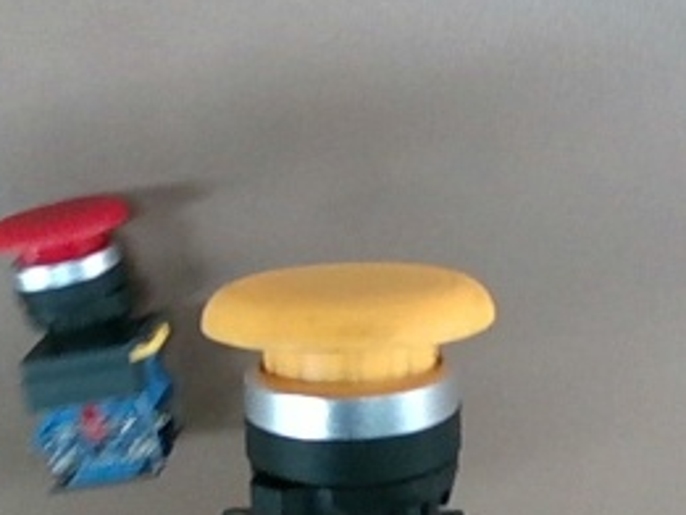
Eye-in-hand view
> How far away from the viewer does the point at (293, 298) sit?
Approx. 14.0 cm
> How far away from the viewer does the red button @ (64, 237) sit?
Approx. 27.7 cm
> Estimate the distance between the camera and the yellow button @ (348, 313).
Approx. 13.3 cm
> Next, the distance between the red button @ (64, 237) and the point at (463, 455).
Approx. 13.5 cm
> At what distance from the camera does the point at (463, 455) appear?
Approx. 31.4 cm
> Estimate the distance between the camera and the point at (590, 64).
Approx. 28.1 cm
